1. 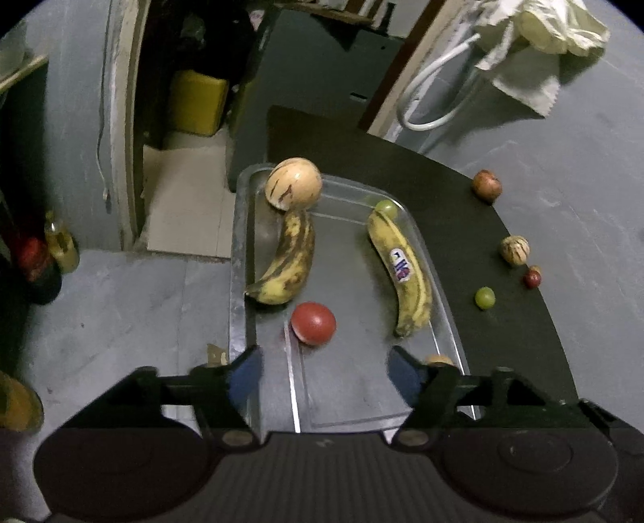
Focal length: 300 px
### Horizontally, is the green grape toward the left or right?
right

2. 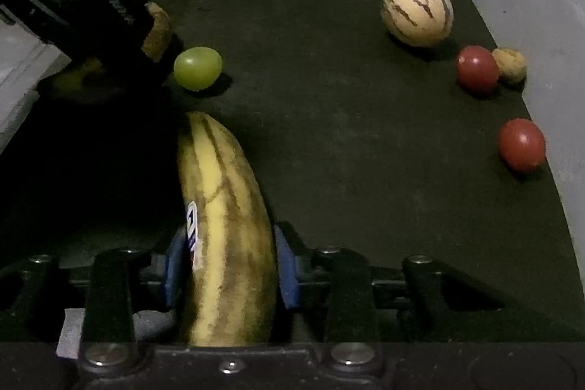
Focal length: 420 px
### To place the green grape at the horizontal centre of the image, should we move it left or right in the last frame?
right

